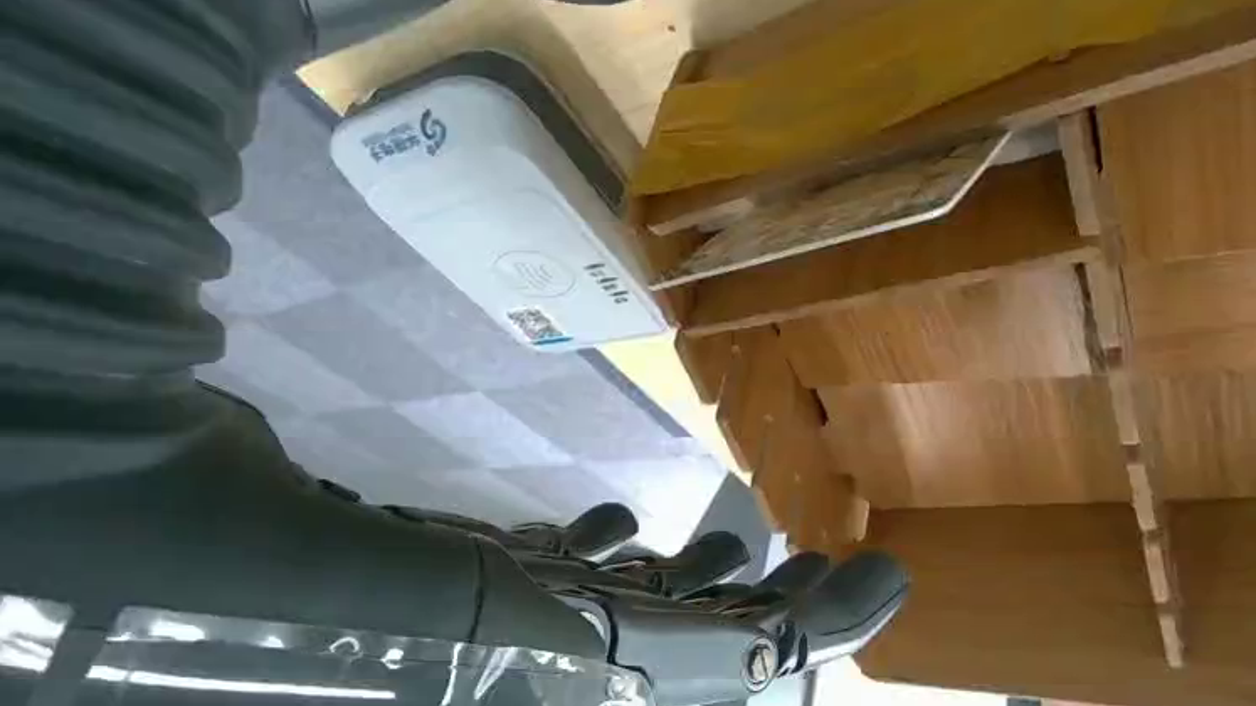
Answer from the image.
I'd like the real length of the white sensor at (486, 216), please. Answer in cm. Approx. 11.8 cm.
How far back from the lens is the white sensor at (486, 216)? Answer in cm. Approx. 24.8 cm.
